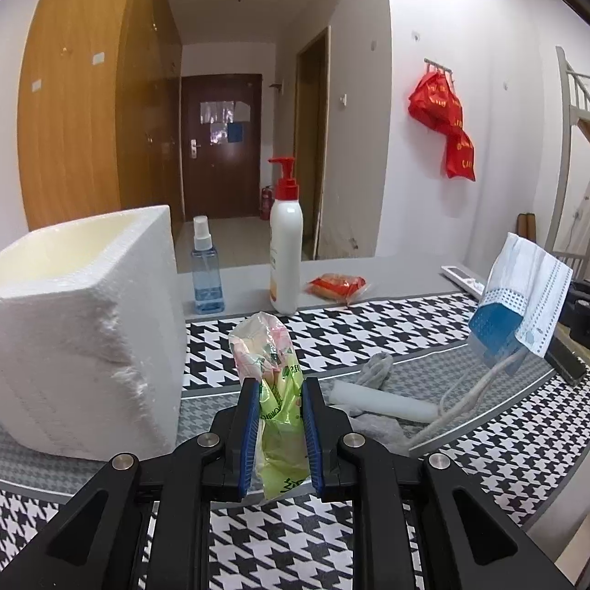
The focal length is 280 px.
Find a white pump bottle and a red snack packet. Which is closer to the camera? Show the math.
White pump bottle: at (286, 250), depth ≈ 32.8 cm
Red snack packet: at (336, 286), depth ≈ 40.5 cm
Compare the depths: 32.8 < 40.5
Answer: white pump bottle
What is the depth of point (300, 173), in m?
2.531
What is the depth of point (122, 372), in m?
0.134
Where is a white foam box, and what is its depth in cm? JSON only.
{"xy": [62, 333], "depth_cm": 11.0}
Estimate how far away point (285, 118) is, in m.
2.577
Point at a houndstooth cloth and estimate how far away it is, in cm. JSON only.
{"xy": [369, 333], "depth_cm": 34.7}
